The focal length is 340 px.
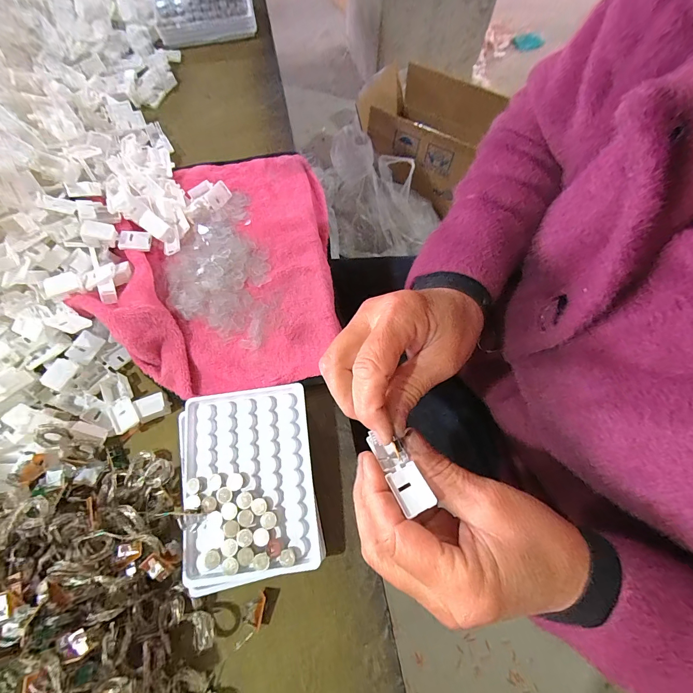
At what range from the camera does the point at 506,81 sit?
5.687 feet

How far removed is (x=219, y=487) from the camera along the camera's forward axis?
24.8 cm

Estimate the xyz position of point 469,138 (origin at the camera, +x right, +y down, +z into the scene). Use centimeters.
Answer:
(45.5, -76.9, 126.5)

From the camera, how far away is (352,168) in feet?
3.61

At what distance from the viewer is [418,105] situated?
118.4 centimetres

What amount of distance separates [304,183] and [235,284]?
0.499ft

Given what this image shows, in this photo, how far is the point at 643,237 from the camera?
171 millimetres

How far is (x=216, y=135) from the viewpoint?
16.58 inches

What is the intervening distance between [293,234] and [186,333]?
0.15m

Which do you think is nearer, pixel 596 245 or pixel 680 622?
pixel 680 622

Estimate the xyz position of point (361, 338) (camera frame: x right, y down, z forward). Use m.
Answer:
(0.010, -0.005, 0.221)

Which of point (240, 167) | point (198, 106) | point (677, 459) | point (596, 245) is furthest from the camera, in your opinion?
point (198, 106)

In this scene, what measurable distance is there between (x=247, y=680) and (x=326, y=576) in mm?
79

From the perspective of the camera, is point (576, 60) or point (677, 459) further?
point (576, 60)

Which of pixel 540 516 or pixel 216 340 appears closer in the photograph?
pixel 540 516

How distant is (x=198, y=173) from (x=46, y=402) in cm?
26.7

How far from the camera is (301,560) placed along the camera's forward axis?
0.24m

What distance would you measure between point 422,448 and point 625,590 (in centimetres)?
11.9

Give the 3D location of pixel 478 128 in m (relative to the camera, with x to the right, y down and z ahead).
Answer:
(0.478, -0.790, 1.240)

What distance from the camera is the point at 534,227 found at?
28.0 cm

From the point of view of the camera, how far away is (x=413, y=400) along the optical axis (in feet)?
0.72

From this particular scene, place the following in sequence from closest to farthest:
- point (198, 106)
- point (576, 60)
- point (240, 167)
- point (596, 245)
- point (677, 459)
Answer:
point (677, 459) → point (596, 245) → point (576, 60) → point (240, 167) → point (198, 106)

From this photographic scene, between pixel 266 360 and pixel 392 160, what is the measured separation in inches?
39.81
